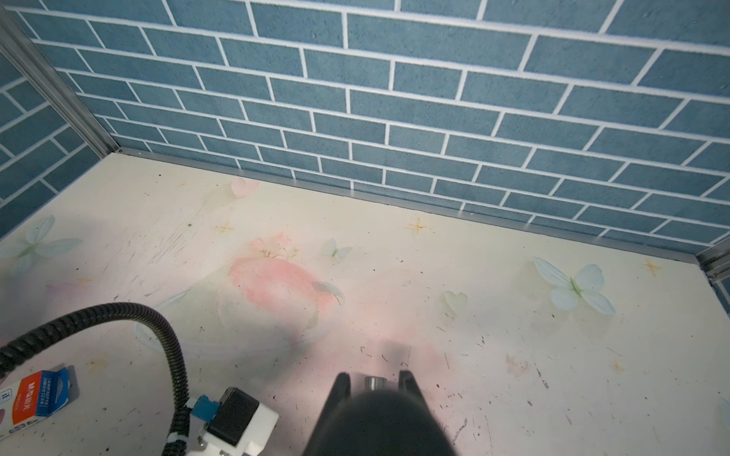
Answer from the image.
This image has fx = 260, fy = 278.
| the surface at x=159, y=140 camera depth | 54.1 cm |
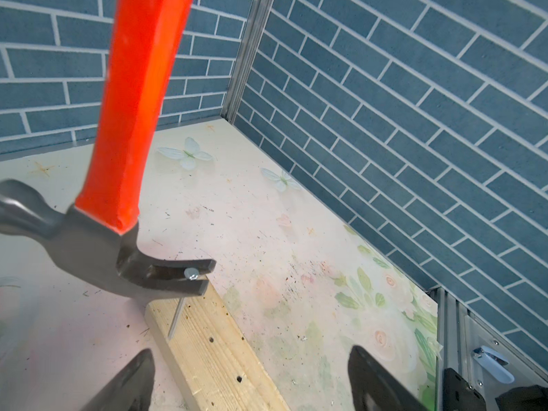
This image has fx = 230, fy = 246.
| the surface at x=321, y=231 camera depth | 53.7 cm |
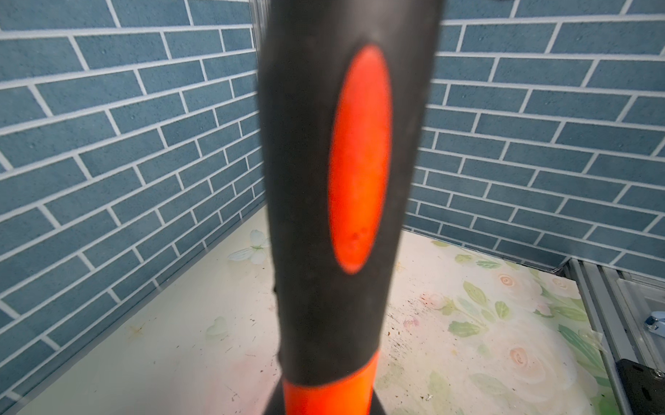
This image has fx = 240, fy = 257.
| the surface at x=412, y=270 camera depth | 49.6 cm |
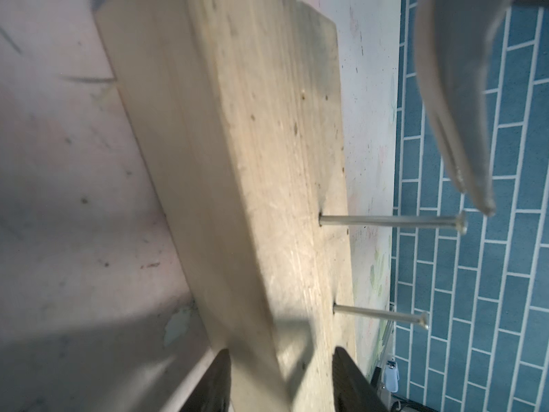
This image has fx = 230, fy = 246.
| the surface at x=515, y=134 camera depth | 43.5 cm |
